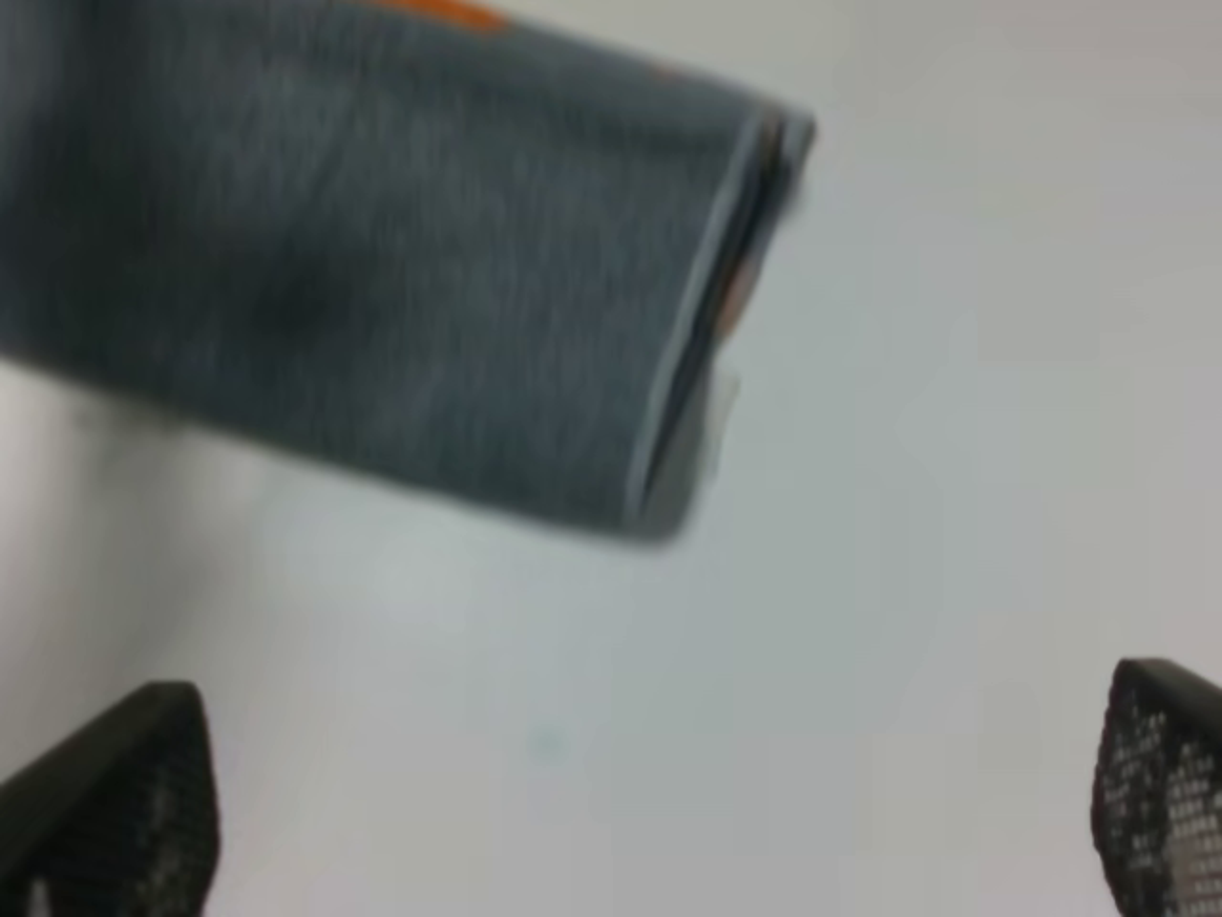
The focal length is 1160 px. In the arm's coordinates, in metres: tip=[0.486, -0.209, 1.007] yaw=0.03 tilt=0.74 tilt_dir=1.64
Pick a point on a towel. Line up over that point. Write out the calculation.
Towel: at (426, 243)
Where the gripper would land: (624, 836)
Offset right in the image ≈ -0.068 m
Offset up in the image ≈ 0.200 m
Image right, in the arm's axes = (cos(yaw), sin(yaw)) = (cos(0.03), sin(0.03)) = (1.000, 0.030)
Image up, in the arm's axes = (-sin(yaw), cos(yaw)) = (-0.030, 1.000)
Move = offset right * image right + offset up * image up = -0.068 * (1.000, 0.030) + 0.200 * (-0.030, 1.000) = (-0.074, 0.198) m
New position = tip + move = (0.486, -0.209) + (-0.074, 0.198) = (0.412, -0.011) m
Length of the move = sqrt((-0.074)^2 + 0.198^2) = 0.211 m
Lined up to begin with (within 0.02 m)? 0.211 >= 0.02, so no
